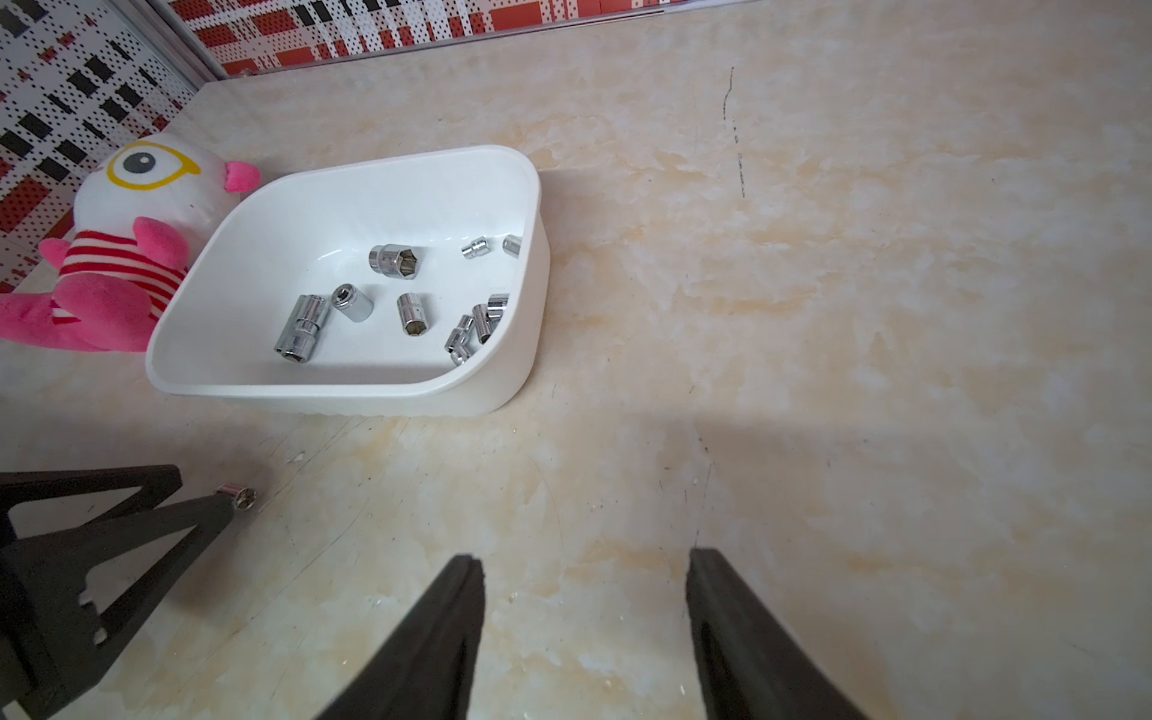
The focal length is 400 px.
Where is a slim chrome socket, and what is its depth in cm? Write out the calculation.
Location: (309, 313)
Edges: (289, 359), (318, 295)
Span in the image = √((318 − 289)² + (359 − 295)²) = 70 px
True span ≈ 5.0 cm
Depth = focal length × true span ÷ span in the image = 400 × 5.0 ÷ 70 = 28.6 cm
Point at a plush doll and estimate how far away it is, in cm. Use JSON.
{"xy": [158, 196], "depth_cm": 33.1}
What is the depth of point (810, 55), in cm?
34.3
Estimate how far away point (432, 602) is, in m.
0.080
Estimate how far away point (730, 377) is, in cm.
23.2
